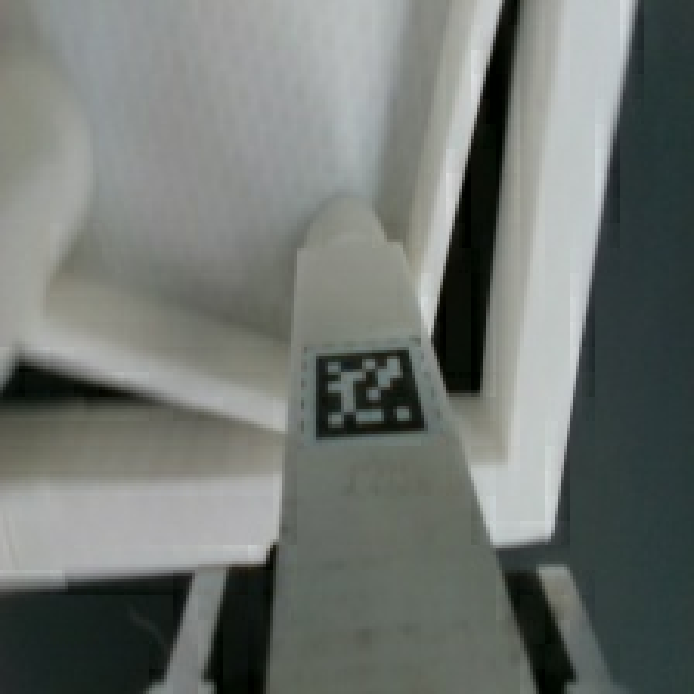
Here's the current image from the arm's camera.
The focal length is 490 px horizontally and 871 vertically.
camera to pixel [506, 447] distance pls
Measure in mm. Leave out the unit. 171
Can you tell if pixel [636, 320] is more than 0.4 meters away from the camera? nope
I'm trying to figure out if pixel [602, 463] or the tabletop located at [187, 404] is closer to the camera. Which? tabletop located at [187, 404]
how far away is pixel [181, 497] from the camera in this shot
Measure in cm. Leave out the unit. 16.4
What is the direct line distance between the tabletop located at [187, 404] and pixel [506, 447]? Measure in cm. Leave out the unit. 11.4
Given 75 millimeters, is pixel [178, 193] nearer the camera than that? nope
